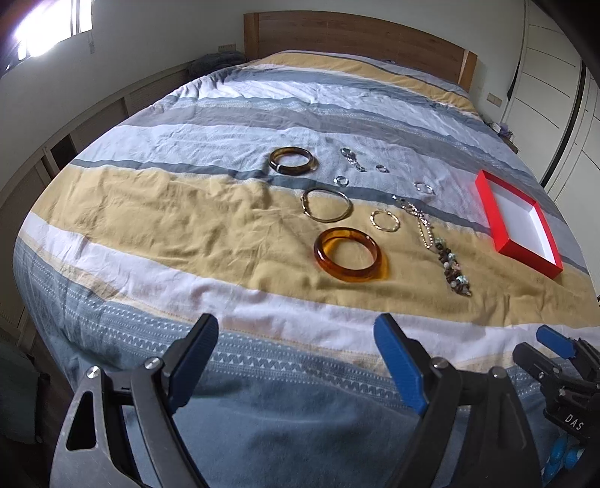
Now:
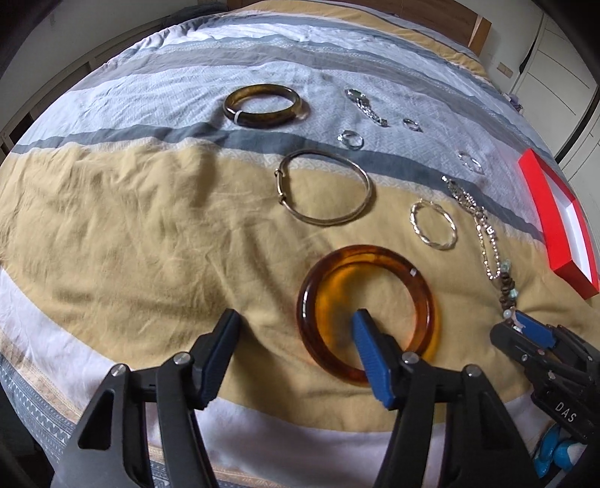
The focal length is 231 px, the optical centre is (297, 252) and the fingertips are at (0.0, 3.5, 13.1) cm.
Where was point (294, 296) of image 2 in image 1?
[311, 246]
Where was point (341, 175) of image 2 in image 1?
[335, 199]
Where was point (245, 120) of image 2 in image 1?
[282, 170]
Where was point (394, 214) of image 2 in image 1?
[362, 217]
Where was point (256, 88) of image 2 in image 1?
[286, 149]
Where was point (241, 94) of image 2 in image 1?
[277, 153]
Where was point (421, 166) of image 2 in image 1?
[381, 192]
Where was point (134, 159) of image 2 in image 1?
[220, 186]
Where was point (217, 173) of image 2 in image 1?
[271, 197]
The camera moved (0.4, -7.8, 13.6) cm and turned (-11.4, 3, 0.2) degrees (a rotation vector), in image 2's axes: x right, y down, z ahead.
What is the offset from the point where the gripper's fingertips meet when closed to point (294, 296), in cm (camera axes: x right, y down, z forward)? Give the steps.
Same point in image 1: (311, 246)
Lens distortion: small
Corrected for the turn = (311, 246) rotated by (11.4, -3, -0.2) degrees = (299, 199)
Disparity in y = 199 - 296 = -97 px
Pixels from centre = 199 - 252 = -53 px
Depth = (focal length * move down - pixels from centre * move ahead) / disparity = (231 * (-7.8) - (-53) * 13.6) / (-97) = (-1801.8 - (-720.8)) / (-97) = -1081 / (-97) = 11.1 cm
Right of the camera = (x - centre x) * depth / focal length = (294 - 297) * 11.1 / 231 = -0.1 cm
Down from the camera = (y - centre y) * depth / focal length = (296 - 252) * 11.1 / 231 = 2.1 cm
From the fingertips = (right, down, depth) - fingertips = (-0.1, 2.1, 11.1) - (0.0, 3.5, 13.1) = (-0.1, -1.4, -2.0) cm
Between the fingers? maybe
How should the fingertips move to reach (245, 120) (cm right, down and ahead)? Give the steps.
Same point in image 1: (282, 170)
Lens distortion: too large to triangulate
Estimated depth ≈ 17.0 cm
Right of the camera ≈ -4.4 cm
Down from the camera ≈ -11.2 cm
From the fingertips = (right, down, depth) - fingertips = (-4.4, -11.2, 17.0) - (0.0, 3.5, 13.1) = (-4.4, -14.7, 3.9) cm
Between the fingers? no
